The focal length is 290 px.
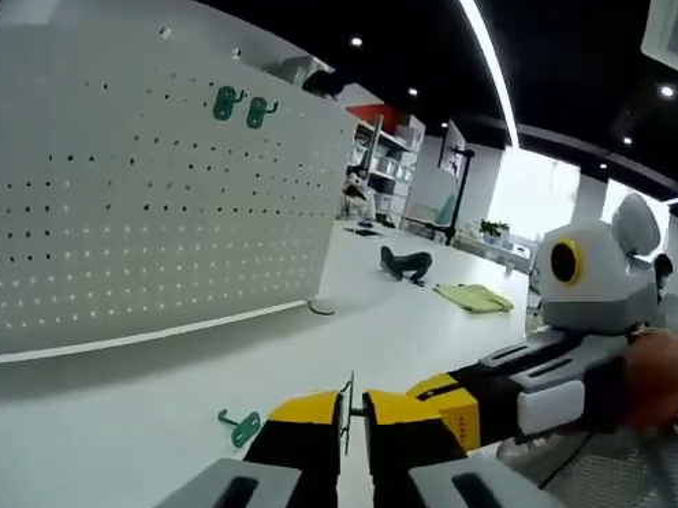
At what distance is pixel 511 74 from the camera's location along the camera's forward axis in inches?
104.38

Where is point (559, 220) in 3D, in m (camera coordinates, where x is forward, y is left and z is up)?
(4.162, -4.047, 0.629)

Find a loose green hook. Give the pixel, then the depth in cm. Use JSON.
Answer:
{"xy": [238, 428], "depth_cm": 21.9}

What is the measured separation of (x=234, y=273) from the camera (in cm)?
41.4

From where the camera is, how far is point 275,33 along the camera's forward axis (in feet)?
8.437

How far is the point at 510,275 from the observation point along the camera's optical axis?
1.379 m

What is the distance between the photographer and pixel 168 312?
0.341 m

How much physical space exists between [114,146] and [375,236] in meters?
1.348

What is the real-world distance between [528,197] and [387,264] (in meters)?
5.042

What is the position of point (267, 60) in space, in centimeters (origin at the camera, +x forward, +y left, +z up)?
(263.5, 81.5, 215.4)

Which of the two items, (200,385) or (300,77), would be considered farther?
(300,77)

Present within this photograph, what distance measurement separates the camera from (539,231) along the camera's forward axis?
436.3 cm

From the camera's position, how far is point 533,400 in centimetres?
8.7

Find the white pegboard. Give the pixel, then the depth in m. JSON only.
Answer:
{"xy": [136, 195], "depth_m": 0.263}

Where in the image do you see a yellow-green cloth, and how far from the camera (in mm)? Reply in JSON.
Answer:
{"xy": [475, 297], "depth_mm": 821}

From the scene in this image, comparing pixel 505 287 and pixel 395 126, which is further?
pixel 395 126

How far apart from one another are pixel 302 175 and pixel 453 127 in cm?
182.8

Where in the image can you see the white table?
[108, 387]

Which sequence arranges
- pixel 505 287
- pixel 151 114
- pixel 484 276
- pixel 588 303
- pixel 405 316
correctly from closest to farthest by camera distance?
pixel 588 303 → pixel 151 114 → pixel 405 316 → pixel 505 287 → pixel 484 276

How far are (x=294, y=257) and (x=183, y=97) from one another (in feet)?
1.051

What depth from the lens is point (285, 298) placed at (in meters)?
0.520
